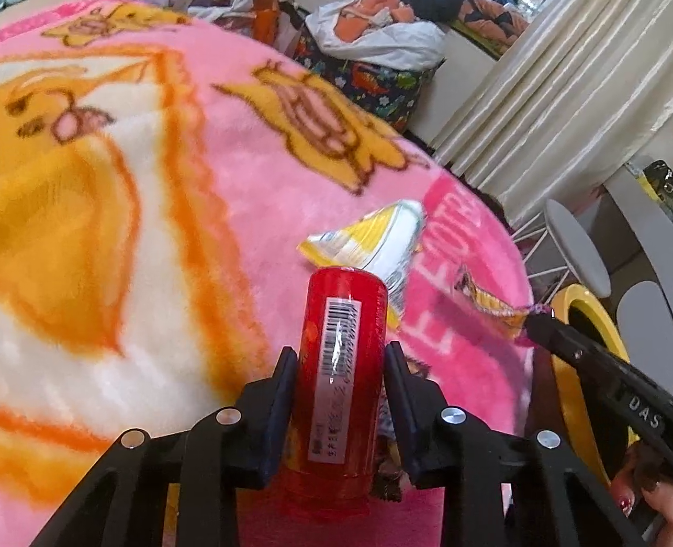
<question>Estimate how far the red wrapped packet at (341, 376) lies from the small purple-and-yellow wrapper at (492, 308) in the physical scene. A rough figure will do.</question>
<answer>0.13 m.</answer>
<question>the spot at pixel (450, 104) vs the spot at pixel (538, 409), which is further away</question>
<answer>The spot at pixel (450, 104).</answer>
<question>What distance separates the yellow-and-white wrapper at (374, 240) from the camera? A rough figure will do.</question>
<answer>0.17 m.</answer>
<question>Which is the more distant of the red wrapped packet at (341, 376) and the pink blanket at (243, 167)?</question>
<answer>The pink blanket.</answer>
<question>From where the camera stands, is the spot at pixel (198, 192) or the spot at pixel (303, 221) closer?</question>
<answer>The spot at pixel (198, 192).</answer>
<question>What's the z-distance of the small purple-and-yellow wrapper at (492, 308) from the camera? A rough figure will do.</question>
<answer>0.18 m.</answer>
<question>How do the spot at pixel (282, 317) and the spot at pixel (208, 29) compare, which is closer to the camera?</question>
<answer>The spot at pixel (282, 317).</answer>
